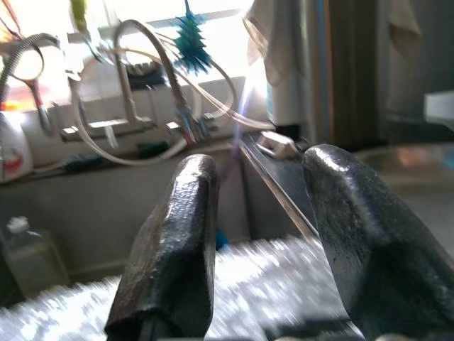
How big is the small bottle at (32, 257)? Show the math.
Actual size ≈ 15.3 cm
Edge pixels: (14, 217), (46, 288)
Apparent size = sqrt((46 - 14)^2 + (288 - 217)^2) = 78 px
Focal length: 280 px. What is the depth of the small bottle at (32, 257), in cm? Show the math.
Depth = focal length * actual size / apparent size = 280 * 15.3 / 78 = 54.9 cm
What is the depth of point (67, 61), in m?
0.518
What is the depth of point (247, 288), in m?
0.146
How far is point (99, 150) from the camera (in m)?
0.542
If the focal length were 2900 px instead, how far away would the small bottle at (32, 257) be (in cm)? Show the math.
Depth = focal length * actual size / apparent size = 2900 * 15.3 / 78 = 568.8 cm
